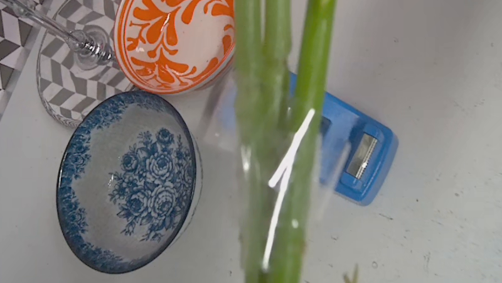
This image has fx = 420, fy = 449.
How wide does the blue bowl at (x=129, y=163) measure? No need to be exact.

The blue bowl at (x=129, y=163): about 11 cm.

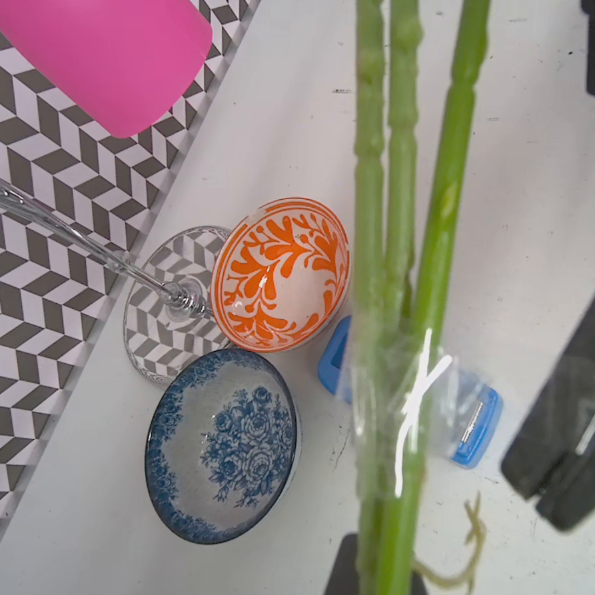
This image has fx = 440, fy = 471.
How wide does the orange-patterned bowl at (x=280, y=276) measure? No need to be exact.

The orange-patterned bowl at (x=280, y=276): about 10 cm.

